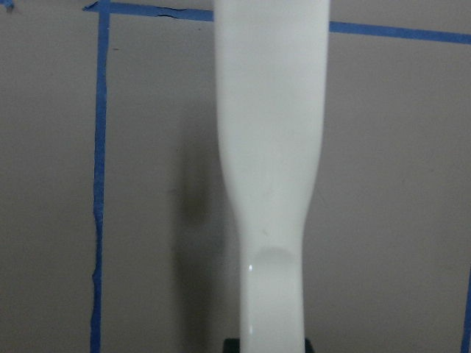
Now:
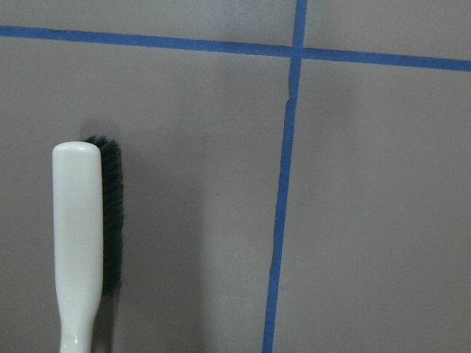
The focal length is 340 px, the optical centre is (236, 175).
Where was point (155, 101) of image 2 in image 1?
[382, 87]
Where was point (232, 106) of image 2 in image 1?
[448, 91]
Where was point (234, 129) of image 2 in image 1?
[449, 111]
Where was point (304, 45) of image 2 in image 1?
out of view
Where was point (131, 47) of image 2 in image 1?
[362, 36]
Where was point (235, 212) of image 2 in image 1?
[448, 186]
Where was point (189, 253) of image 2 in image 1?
[408, 226]
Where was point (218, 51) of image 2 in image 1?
[438, 41]
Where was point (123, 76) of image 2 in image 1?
[354, 63]
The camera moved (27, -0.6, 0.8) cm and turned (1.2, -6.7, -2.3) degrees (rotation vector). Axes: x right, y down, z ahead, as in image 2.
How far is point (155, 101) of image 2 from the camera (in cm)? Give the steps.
Match in image 1: (382, 87)
Lens distortion: small
Without the rotation = (382, 87) rotated by (-1.2, 6.7, 2.3) degrees = (434, 97)
Disparity in x = 434 - 155 = 279 px
Pixels from centre = 434 - 236 = 198 px
Depth = (focal length · move right - pixels from centre · move ahead) / disparity = (340 · 27 - 198 · 0.8) / 279 = (9180 - 158.4) / 279 = 9021.6 / 279 = 32.3 cm
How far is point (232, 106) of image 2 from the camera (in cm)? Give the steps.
Match in image 1: (448, 91)
Lens distortion: small
Without the rotation = (448, 91) rotated by (-1.2, 6.7, 2.3) degrees = (510, 102)
Disparity in x = 510 - 232 = 278 px
Pixels from centre = 510 - 236 = 274 px
Depth = (focal length · move right - pixels from centre · move ahead) / disparity = (340 · 27 - 274 · 0.8) / 278 = (9180 - 219.2) / 278 = 8960.8 / 278 = 32.2 cm
